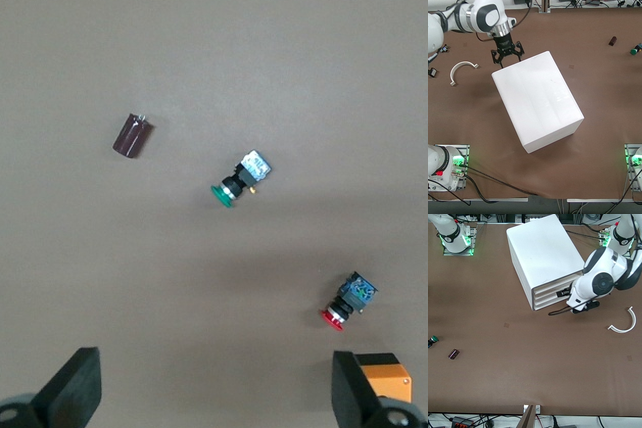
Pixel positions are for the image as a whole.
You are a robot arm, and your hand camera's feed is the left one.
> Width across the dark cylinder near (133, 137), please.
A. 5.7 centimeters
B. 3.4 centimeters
B
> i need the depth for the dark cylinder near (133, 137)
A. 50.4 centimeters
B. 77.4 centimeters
A
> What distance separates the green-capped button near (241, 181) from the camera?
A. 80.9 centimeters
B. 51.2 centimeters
B
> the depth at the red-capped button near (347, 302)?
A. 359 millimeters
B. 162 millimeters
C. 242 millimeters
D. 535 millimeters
D
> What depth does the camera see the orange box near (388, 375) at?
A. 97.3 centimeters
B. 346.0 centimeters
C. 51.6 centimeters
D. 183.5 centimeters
C
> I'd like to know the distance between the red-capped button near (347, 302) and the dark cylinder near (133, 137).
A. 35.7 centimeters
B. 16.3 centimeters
A
